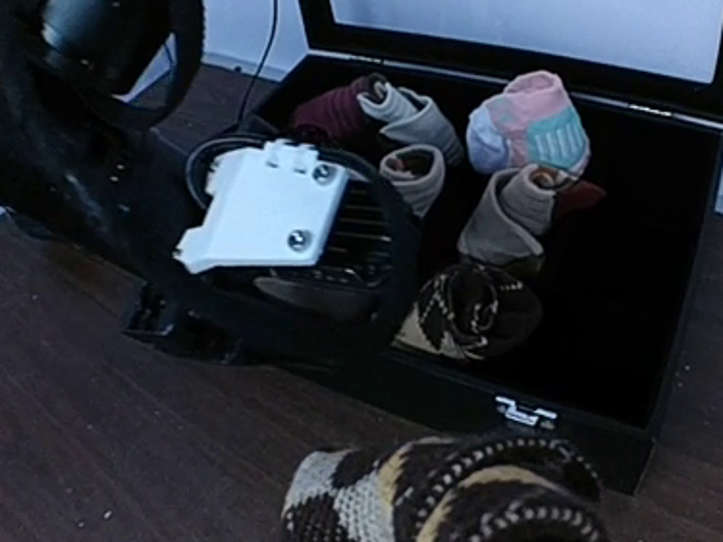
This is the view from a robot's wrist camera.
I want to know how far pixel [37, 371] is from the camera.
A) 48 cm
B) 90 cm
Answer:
A
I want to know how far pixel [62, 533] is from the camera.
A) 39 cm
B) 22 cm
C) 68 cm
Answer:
A
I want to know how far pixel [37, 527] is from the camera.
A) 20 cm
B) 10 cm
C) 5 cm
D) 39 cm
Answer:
D
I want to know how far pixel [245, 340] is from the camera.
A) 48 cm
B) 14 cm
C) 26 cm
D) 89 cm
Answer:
C
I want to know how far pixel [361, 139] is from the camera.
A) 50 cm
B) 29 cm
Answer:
A
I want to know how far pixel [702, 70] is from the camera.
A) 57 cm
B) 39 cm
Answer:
B
